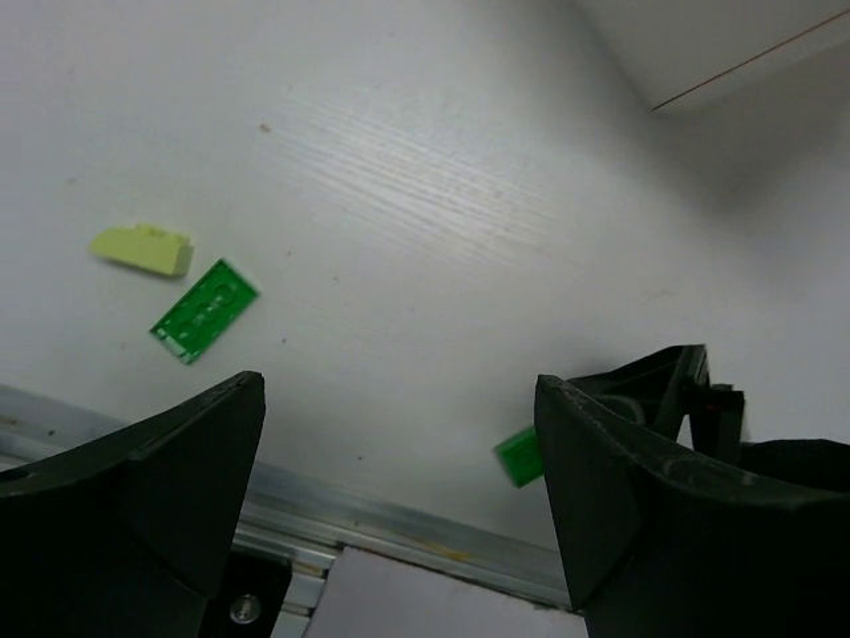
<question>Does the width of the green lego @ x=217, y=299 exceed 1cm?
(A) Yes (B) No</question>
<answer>(A)</answer>
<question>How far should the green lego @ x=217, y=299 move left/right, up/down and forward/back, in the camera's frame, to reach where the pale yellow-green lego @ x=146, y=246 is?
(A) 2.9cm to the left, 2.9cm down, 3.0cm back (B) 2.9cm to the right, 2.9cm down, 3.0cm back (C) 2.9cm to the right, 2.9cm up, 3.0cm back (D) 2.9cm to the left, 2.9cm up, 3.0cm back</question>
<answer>(D)</answer>
